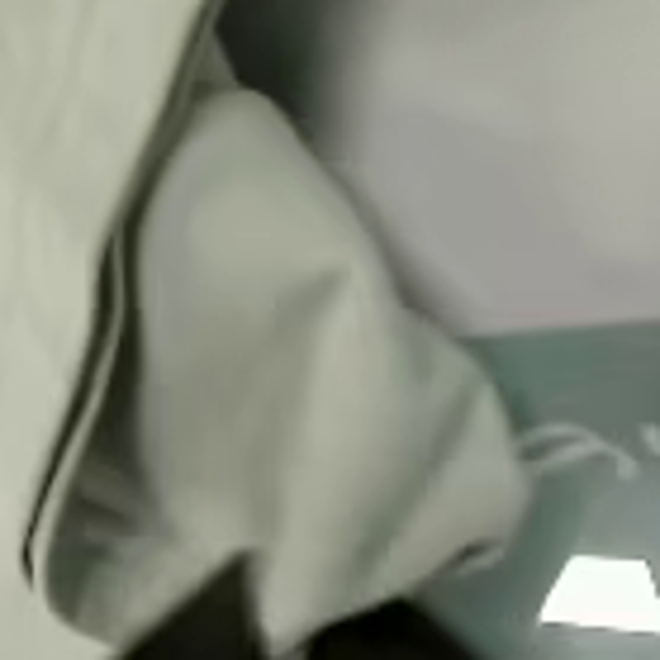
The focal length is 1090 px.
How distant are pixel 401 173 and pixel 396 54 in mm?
17

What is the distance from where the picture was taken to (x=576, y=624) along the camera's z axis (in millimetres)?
177

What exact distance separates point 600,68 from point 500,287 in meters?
0.04

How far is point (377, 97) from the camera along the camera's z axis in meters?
0.16

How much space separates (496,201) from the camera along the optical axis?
152 millimetres

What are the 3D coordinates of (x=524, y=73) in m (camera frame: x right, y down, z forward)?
(0.025, -0.032, 0.140)

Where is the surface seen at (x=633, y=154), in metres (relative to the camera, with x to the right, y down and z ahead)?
(0.037, -0.021, 0.136)

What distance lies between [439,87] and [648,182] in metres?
0.03

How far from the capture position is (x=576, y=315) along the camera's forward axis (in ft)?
0.50

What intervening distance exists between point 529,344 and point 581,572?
4.0cm

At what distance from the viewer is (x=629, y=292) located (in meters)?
0.15

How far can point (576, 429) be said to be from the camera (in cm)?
16.2

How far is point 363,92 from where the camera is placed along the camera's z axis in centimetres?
15.7

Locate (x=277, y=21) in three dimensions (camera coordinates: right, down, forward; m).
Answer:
(-0.008, -0.045, 0.161)

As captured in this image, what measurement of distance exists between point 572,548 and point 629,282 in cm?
4.9

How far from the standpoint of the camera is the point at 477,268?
0.522 feet

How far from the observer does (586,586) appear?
173 mm

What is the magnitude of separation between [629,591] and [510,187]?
2.61 inches
